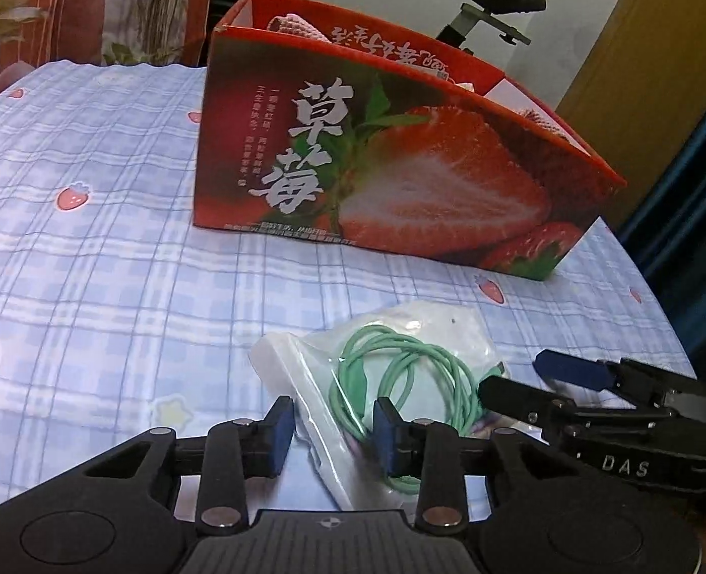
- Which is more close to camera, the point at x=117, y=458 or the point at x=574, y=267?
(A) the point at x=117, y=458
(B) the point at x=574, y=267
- A
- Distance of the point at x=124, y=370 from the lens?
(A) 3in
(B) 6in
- B
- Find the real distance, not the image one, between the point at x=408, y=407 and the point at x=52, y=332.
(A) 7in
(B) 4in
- A
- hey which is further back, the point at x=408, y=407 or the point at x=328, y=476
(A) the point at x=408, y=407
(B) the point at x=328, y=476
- A
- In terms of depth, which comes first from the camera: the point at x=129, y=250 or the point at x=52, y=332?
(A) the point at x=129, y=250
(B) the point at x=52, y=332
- B
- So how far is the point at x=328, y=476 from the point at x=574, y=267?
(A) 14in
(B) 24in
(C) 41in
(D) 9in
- A
